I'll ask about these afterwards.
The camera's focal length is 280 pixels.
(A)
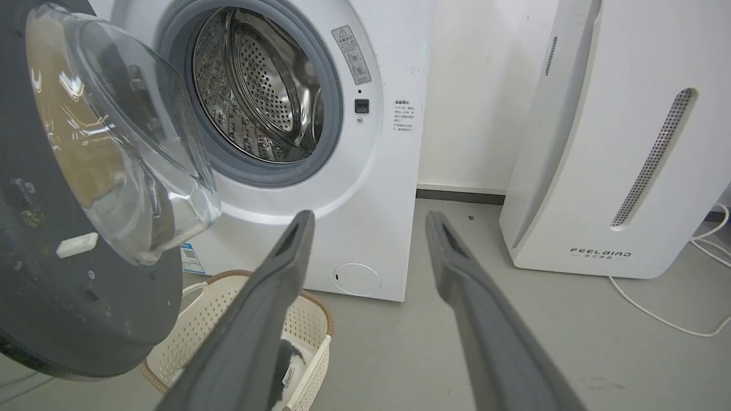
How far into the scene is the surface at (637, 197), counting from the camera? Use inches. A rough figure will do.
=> 23 inches
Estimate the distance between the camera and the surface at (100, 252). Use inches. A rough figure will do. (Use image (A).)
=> 8 inches
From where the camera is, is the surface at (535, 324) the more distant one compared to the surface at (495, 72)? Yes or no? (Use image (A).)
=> No
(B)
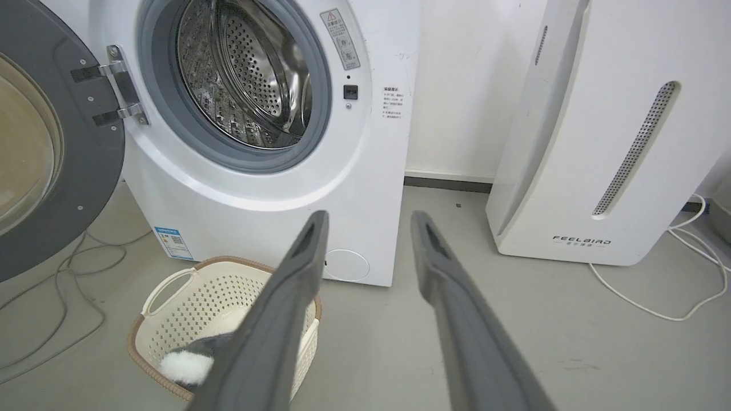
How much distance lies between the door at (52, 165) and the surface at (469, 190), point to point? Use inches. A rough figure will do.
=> 44 inches
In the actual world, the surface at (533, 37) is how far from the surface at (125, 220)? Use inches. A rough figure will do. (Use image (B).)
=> 55 inches
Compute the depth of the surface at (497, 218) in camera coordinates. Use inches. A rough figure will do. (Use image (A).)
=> 39 inches
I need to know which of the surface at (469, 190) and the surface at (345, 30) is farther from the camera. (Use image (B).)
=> The surface at (469, 190)
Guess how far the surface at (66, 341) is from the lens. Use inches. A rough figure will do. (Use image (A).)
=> 6 inches
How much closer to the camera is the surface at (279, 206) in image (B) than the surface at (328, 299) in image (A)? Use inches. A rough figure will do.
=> 5 inches
